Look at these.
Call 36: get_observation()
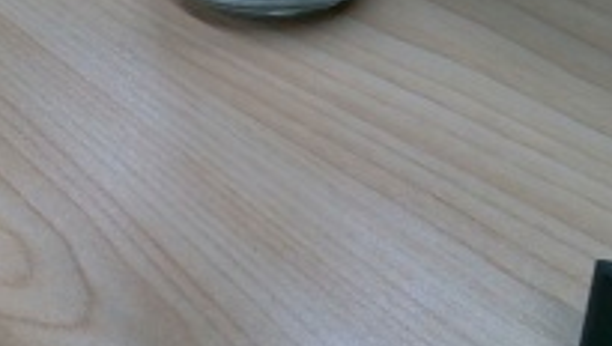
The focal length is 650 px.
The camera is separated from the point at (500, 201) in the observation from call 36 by 5.5 inches.
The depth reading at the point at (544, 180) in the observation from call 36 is 5.7 inches.
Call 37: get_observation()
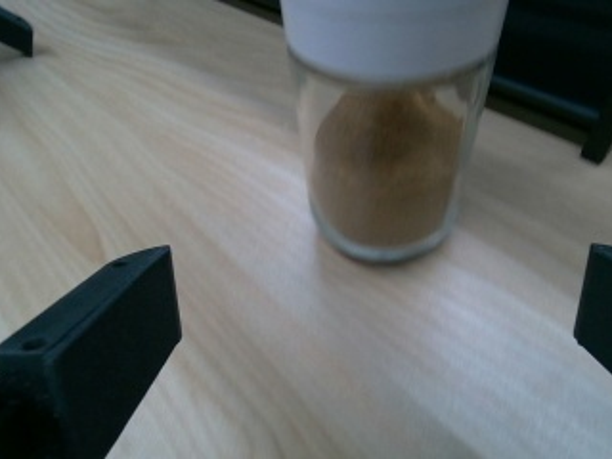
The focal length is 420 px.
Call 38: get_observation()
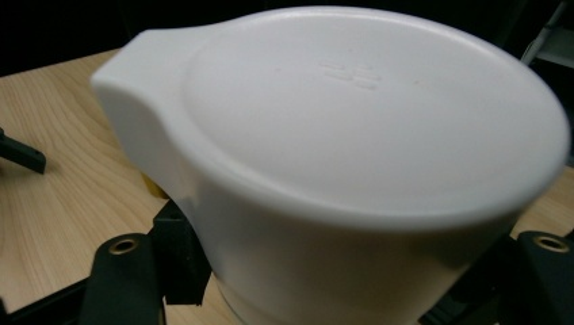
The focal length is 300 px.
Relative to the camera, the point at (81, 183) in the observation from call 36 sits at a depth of 5.0 inches.
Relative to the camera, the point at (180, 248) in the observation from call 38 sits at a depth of 2.8 inches.
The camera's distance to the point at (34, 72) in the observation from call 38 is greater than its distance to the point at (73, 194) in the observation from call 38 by 5.2 inches.
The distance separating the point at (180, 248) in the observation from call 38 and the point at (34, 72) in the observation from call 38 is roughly 17.9 inches.
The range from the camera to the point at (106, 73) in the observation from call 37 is 11.5 inches.
